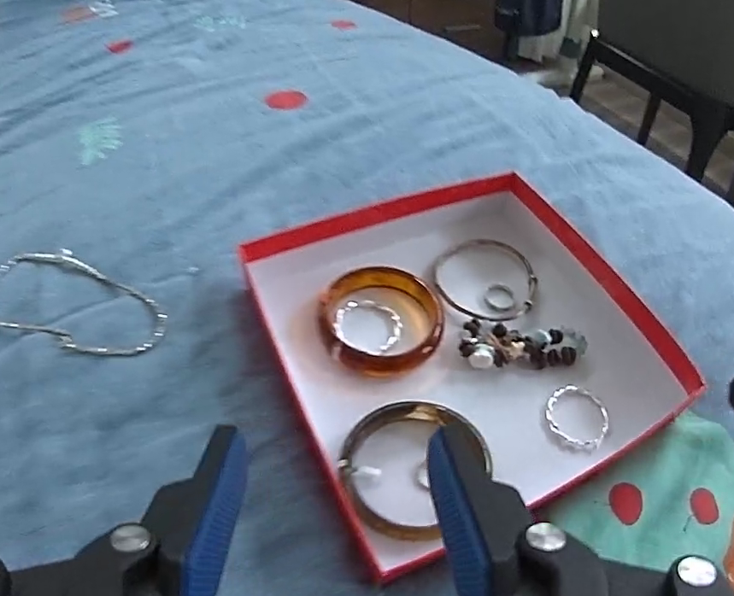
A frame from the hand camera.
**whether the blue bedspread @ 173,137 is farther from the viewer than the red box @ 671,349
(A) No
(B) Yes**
(B) Yes

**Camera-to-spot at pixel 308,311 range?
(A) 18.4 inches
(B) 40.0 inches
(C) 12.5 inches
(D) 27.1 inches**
(C) 12.5 inches

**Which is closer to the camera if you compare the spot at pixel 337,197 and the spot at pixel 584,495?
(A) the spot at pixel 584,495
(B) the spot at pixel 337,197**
(A) the spot at pixel 584,495

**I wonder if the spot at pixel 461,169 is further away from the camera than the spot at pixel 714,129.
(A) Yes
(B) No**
(B) No

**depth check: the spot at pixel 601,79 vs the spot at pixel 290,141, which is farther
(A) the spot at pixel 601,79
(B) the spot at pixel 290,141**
(A) the spot at pixel 601,79

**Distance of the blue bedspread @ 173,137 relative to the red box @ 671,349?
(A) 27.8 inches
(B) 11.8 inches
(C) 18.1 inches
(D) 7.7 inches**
(C) 18.1 inches

